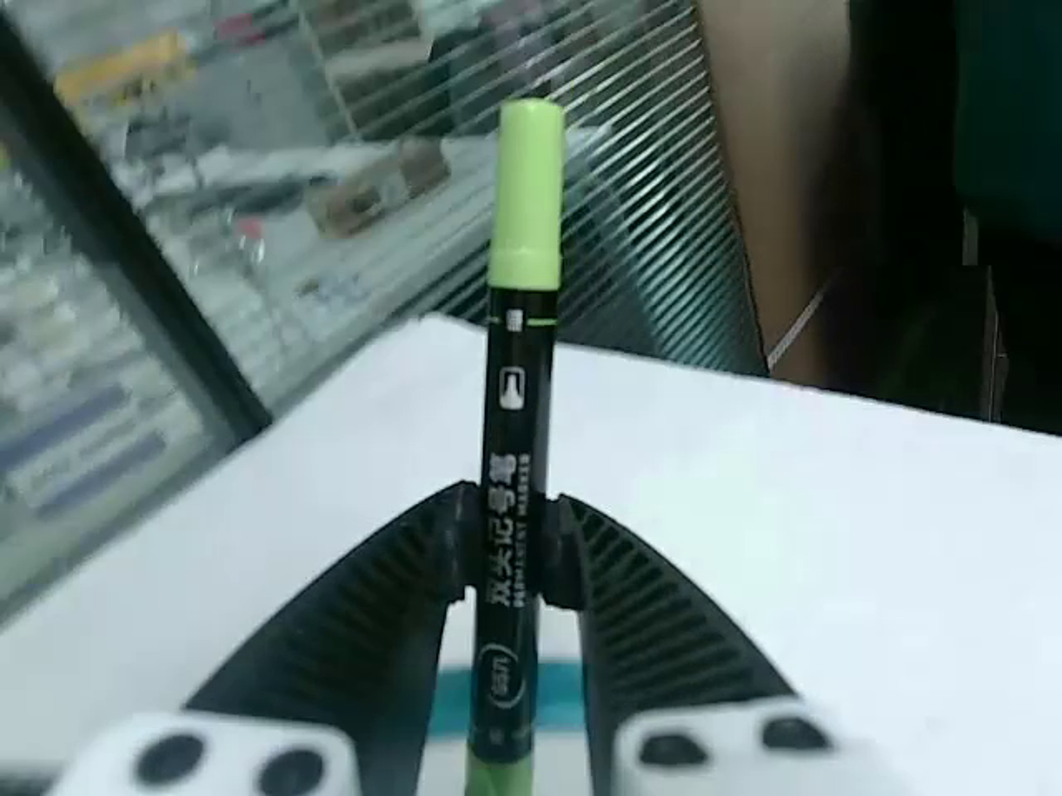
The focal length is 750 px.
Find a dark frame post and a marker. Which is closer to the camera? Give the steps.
Dark frame post: pixel (135, 249), depth ≈ 58.4 cm
Marker: pixel (511, 431), depth ≈ 13.2 cm
Comparison: 13.2 < 58.4
Answer: marker
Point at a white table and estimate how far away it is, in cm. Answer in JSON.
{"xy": [830, 531], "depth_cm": 38.6}
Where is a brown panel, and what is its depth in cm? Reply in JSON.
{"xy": [772, 166], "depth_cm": 125.8}
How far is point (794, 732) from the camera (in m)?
0.078
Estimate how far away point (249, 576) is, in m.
0.493
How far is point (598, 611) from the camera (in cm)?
10.4
